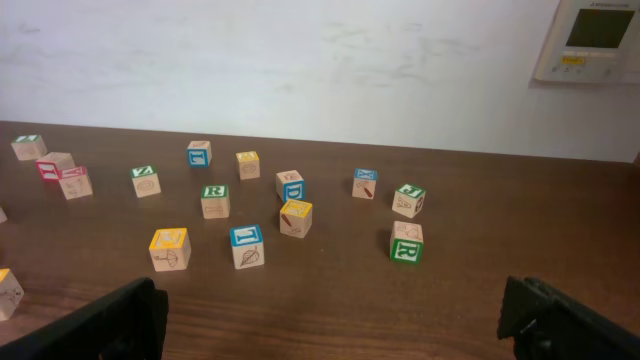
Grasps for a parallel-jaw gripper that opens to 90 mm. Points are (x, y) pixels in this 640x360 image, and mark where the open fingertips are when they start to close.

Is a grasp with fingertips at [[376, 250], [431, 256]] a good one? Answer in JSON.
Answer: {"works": true}

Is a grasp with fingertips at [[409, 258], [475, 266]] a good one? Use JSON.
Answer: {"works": false, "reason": "finger_hits_object"}

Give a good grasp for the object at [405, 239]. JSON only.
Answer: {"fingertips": [[379, 247], [427, 253]]}

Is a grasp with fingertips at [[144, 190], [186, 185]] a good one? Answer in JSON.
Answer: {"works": false, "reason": "finger_hits_object"}

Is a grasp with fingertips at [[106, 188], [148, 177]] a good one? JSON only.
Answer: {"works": false, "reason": "slips"}

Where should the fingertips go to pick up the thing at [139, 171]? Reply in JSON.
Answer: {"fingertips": [[127, 193], [166, 184]]}

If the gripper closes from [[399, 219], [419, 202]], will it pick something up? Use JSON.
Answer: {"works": true}

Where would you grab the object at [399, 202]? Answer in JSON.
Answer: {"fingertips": [[381, 208], [433, 212]]}

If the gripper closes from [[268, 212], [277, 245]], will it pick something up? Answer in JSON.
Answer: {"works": false, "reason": "slips"}

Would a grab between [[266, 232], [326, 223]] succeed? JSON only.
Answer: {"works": true}

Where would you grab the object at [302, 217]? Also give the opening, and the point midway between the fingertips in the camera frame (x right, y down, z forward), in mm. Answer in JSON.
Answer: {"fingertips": [[276, 219], [317, 231]], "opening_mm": 53, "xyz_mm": [-24, 55, 382]}

